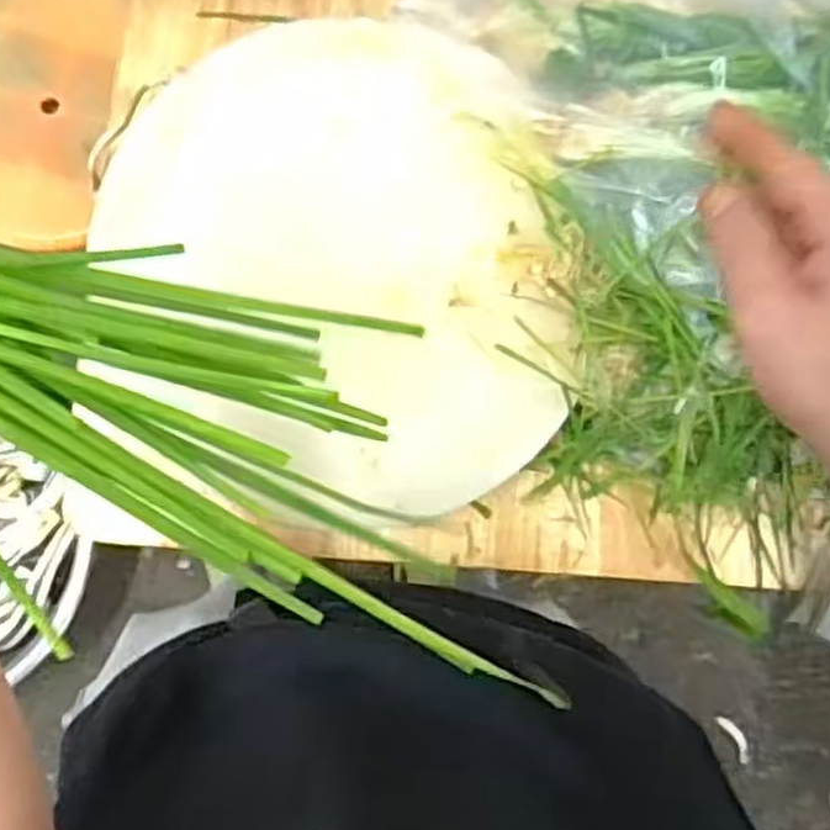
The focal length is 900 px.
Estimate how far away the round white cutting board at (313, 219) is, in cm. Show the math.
Edges: (389, 19), (389, 514)
Physical size ~ 34.5 cm
Size in the image = 514 - 19 = 495 px
Depth = focal length * physical size / size in the image = 900 * 34.5 / 495 = 62.7 cm
